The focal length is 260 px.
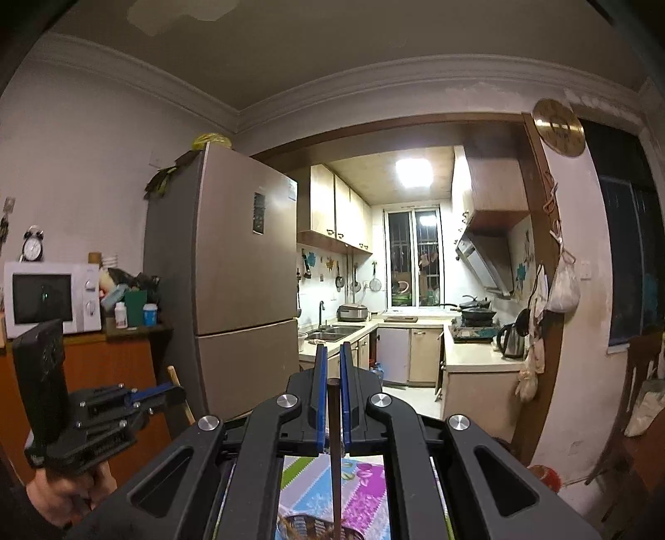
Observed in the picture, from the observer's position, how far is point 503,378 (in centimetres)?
113.8

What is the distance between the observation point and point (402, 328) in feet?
9.20

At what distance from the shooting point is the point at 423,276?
326.9 centimetres

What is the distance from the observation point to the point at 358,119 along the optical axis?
1.22 metres

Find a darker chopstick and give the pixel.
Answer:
(334,449)

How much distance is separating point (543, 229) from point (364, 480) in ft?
4.32

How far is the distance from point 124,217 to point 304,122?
3.845 feet

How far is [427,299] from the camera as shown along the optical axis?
324.8 centimetres

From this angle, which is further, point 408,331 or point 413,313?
point 413,313

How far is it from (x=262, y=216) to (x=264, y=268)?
8.68 inches

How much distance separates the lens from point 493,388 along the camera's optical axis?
1165 millimetres

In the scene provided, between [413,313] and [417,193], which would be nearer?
[417,193]

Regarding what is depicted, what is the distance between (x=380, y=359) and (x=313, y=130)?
2.49 metres

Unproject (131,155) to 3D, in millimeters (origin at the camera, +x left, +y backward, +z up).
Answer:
(1053, -912, 673)

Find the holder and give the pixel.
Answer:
[307,526]

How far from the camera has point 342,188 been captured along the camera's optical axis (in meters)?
2.43

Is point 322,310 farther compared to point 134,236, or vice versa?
point 322,310

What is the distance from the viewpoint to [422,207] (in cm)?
318.4

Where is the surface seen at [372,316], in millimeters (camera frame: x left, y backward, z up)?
(-533, -3309, -433)
